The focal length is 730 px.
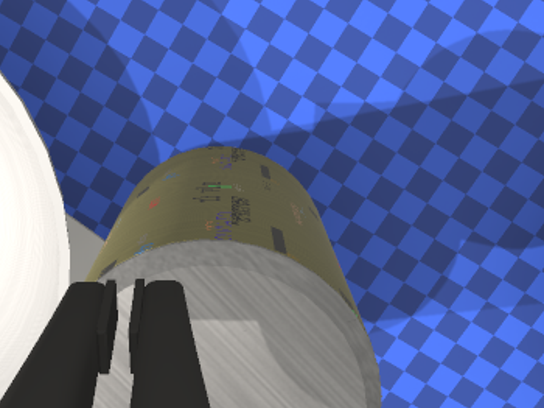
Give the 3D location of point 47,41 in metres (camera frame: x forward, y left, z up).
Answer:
(0.245, 0.078, 0.056)

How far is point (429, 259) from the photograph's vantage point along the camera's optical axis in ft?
0.898

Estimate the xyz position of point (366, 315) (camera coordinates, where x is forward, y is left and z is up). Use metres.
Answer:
(0.278, -0.034, -0.040)

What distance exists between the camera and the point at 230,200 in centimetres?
18.6

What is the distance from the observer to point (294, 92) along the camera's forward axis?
25.5cm

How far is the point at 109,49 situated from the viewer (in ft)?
0.810

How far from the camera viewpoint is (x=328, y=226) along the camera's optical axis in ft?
0.881

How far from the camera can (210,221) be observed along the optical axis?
16.7 centimetres

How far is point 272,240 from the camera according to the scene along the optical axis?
164 millimetres

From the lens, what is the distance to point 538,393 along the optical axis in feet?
0.952
